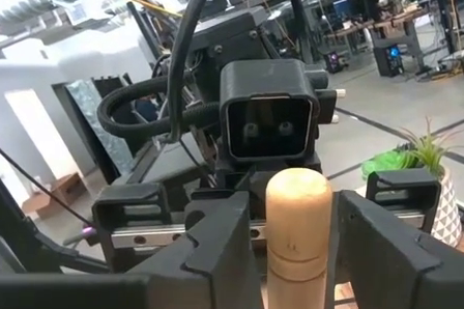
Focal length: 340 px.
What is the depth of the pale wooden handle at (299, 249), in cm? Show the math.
Physical size: about 1.6 cm
Endpoints: (268, 249), (328, 250)
Size in the image = sqrt((328 - 268)^2 + (250 - 249)^2) = 60 px
Distance from the camera = focal length * physical size / size in the image = 340 * 1.6 / 60 = 9.1 cm
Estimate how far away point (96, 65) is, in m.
5.21
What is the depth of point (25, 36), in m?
4.70
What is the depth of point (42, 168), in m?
4.96
